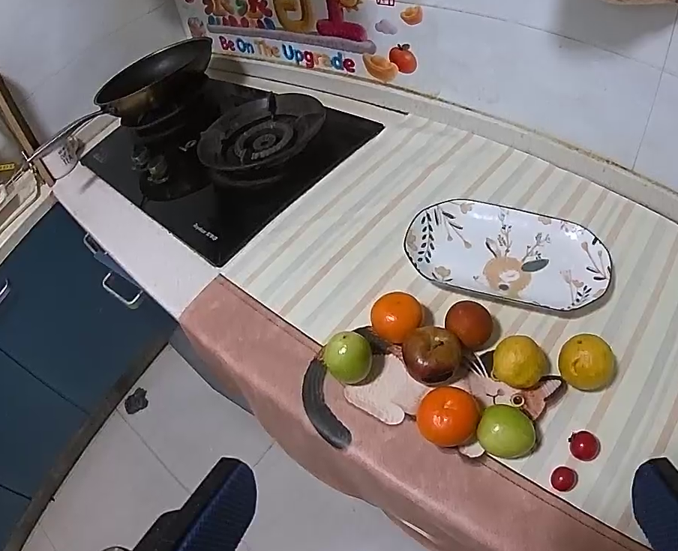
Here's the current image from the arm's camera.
> Order the surface at x=382, y=88 and the dark red apple seen at x=432, y=354 by distance to the camera: which is closest?
A) the surface at x=382, y=88
B) the dark red apple seen at x=432, y=354
B
> I want to know how far the cat-shaped mat seen at x=394, y=391 is from the camera.
A) 144 millimetres
B) 272 millimetres
C) 76 millimetres
D) 512 millimetres
D
> What's the distance between the surface at x=382, y=88 and the reddish-brown fruit seen at x=469, y=324?
A) 568 millimetres
B) 337 millimetres
A
> Next: the oval floral plate seen at x=559, y=297 or the surface at x=449, y=515, which is closer to the camera?
A) the oval floral plate seen at x=559, y=297
B) the surface at x=449, y=515
B
> Give the depth of the reddish-brown fruit seen at x=469, y=324 relative to the camera.
A) 287 millimetres
B) 1468 millimetres
C) 494 millimetres
D) 852 millimetres
C
> For this image, determine the depth of the surface at x=648, y=290.
A) 1049 millimetres
B) 517 millimetres
B
> I'm wondering how far the cat-shaped mat seen at x=394, y=391 is from the dark red apple seen at x=432, y=354.
A) 138 millimetres
B) 73 millimetres
B
> Checking: how far is the surface at x=227, y=417 from my camera right now?
A) 317 millimetres
B) 1411 millimetres
C) 150 millimetres
D) 669 millimetres
B
